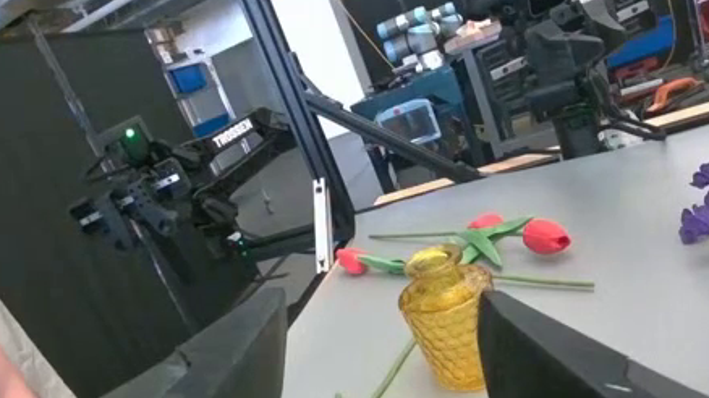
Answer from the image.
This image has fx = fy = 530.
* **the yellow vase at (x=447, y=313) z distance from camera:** 36.4 centimetres.
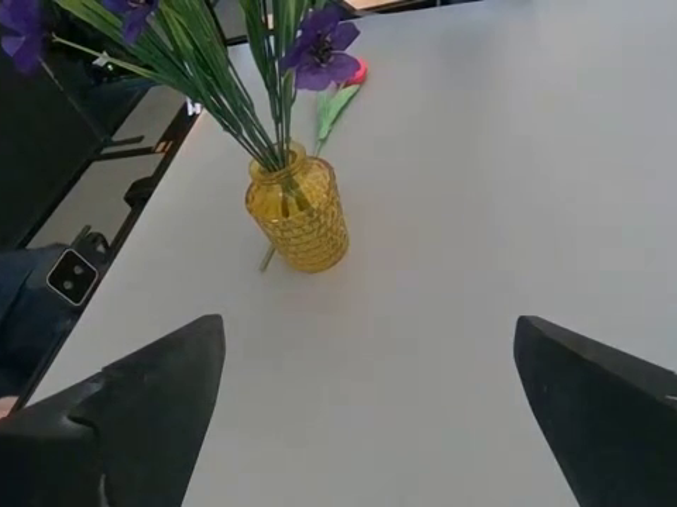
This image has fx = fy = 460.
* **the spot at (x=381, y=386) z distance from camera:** 30.6 centimetres.
